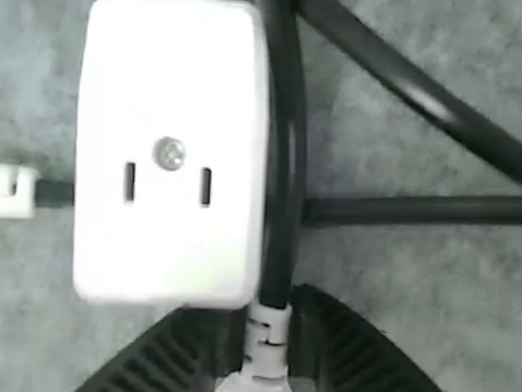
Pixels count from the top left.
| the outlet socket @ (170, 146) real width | 30mm |
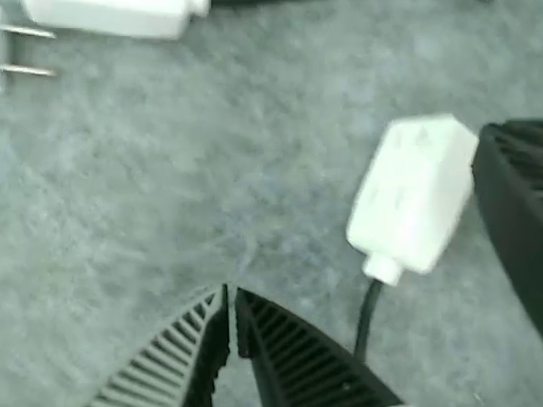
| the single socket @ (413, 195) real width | 37mm |
